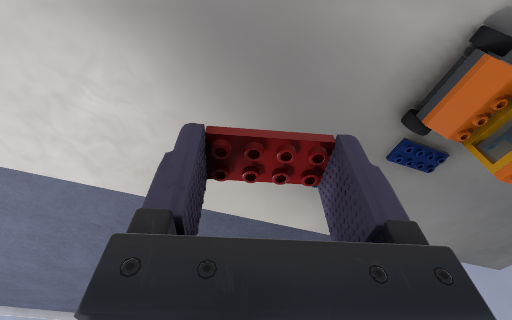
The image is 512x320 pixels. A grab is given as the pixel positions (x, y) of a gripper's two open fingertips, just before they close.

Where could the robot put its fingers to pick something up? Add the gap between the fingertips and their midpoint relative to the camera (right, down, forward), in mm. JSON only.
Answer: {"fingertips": [[378, 156], [451, 158]], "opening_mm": 89, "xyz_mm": [190, -3, 293]}

